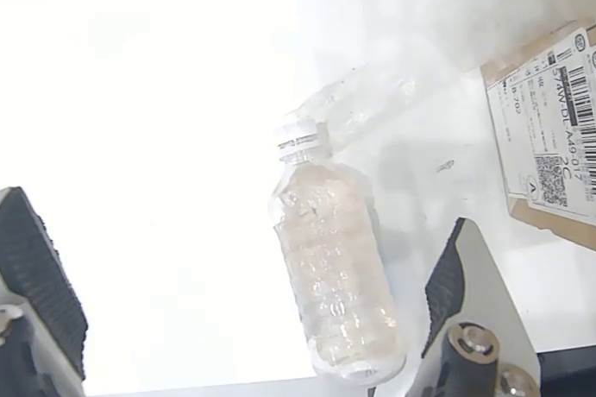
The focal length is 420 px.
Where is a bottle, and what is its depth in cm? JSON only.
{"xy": [334, 276], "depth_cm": 28.2}
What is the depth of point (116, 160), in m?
0.348
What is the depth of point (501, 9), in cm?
19.6
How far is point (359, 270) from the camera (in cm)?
28.3
